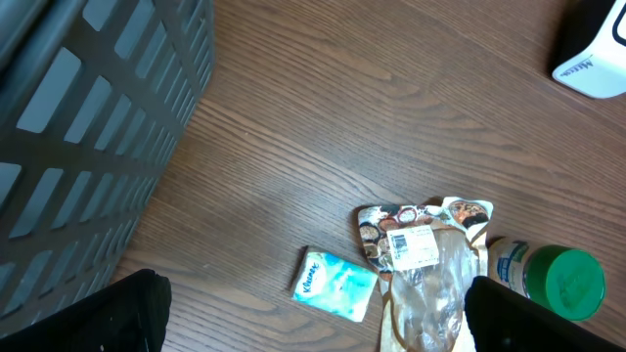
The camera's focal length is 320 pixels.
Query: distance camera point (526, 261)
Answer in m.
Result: Around 0.309 m.
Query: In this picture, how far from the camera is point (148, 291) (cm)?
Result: Around 8.7 cm.
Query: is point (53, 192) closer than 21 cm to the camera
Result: Yep.
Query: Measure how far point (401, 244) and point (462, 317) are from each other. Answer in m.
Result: Around 0.103 m.
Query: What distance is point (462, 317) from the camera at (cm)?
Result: Around 32.7 cm.
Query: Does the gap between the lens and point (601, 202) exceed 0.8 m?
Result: Nope.
